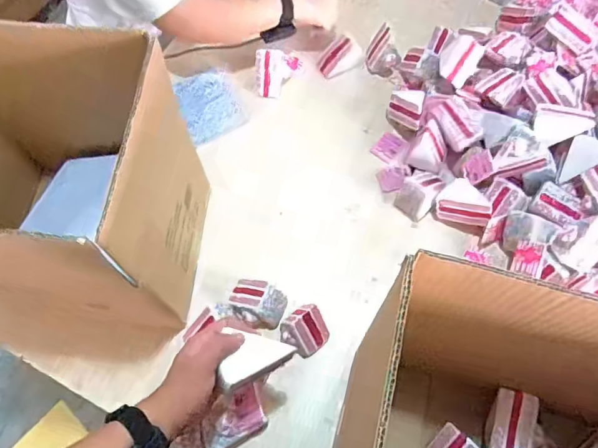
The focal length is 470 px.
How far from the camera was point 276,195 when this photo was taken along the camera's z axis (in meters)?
0.94

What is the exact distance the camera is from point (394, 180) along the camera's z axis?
848 mm

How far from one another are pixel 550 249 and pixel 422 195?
21.1 centimetres

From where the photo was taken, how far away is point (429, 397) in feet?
2.22

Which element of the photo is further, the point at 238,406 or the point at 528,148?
the point at 528,148

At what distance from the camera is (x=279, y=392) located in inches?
27.87

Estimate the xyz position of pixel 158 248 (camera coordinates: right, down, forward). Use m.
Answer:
(-0.179, 0.031, 0.593)

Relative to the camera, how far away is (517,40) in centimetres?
87.2

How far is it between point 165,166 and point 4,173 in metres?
0.34

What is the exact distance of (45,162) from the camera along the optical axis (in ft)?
2.67

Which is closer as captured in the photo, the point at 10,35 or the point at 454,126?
the point at 10,35

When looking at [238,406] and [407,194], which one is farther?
[407,194]

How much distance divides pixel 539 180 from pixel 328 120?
1.338ft

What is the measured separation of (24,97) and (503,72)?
2.665 ft

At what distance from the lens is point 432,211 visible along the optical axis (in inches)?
32.43

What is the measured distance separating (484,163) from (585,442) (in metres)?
0.43

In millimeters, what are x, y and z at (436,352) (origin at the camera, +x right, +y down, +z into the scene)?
(201, 189, 682)

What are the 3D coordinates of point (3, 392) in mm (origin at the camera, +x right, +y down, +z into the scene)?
(-869, 495, 1368)

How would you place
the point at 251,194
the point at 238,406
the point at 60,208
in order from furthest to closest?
the point at 251,194
the point at 60,208
the point at 238,406

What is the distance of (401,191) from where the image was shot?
2.648ft

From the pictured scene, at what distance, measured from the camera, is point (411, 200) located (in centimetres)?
79.4

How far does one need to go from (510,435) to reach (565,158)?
1.499 ft

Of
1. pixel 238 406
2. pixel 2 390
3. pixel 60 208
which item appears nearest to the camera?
pixel 238 406
